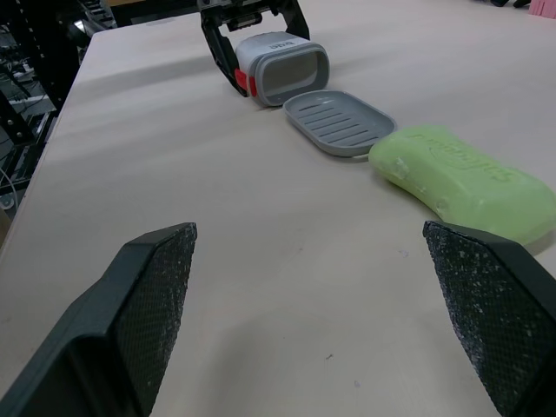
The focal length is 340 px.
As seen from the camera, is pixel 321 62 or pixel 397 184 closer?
pixel 397 184

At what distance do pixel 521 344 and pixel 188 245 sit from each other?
82 millimetres

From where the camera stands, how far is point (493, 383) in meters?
0.073

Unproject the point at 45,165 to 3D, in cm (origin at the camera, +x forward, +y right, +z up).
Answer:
(26.4, -18.3, 3.4)

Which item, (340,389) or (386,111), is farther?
(386,111)

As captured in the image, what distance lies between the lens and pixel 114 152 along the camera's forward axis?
26.4cm

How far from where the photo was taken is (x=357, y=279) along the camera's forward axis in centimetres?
14.1

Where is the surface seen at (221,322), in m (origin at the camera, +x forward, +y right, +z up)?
(0.132, -0.023, -0.044)

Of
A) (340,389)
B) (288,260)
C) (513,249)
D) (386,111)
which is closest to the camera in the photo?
(513,249)

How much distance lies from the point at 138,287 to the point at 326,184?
14.8cm

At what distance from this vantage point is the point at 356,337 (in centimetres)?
12.1

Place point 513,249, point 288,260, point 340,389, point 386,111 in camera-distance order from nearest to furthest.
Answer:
1. point 513,249
2. point 340,389
3. point 288,260
4. point 386,111

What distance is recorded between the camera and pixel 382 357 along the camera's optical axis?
113 mm

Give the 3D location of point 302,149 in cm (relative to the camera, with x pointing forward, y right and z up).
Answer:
(23.1, 1.6, 4.0)

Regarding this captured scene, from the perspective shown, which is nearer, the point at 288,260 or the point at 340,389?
the point at 340,389

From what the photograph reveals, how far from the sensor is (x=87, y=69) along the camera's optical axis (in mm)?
458

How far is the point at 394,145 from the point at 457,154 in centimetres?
3.0

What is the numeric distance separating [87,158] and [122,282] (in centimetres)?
23.8

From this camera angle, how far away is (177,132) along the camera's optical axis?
0.905 ft

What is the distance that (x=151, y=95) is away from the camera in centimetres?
34.5

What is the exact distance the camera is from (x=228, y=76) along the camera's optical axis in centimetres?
30.3

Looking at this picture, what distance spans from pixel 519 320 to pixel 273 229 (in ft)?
0.394

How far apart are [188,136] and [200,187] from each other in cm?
7.4
